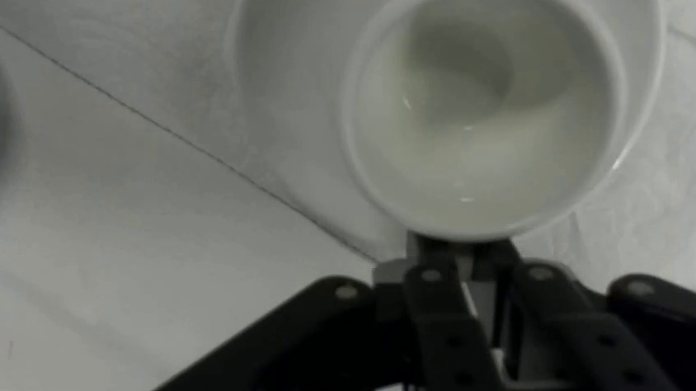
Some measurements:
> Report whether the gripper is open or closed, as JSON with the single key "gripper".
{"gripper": "closed"}
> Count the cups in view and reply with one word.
One
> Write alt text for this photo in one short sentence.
A black robotic gripper at the rim of a white cup above a white saucer on a pale surface.
> Please report the distance between the lens and the surface at x=9, y=309. (in inches) Format: JSON
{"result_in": 9.7}
> Of the tea cup located at x=486, y=144 and the surface at x=21, y=255, which one is farther from the camera? Format: JSON
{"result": "surface at x=21, y=255"}
